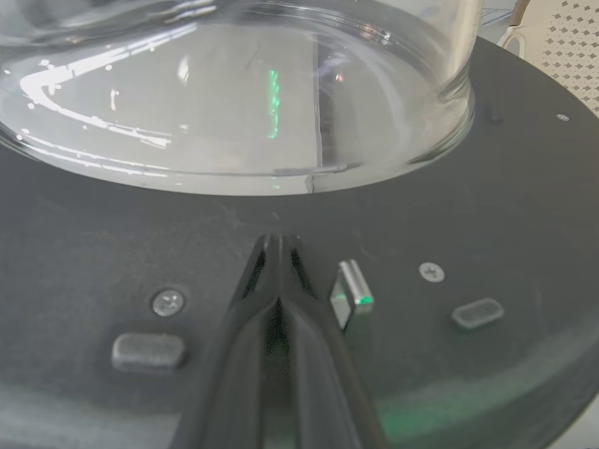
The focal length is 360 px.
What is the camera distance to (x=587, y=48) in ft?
1.17

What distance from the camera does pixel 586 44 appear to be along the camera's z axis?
1.162ft

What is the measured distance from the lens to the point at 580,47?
35.5cm

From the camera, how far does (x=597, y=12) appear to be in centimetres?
34.3

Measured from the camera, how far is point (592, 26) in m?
0.35
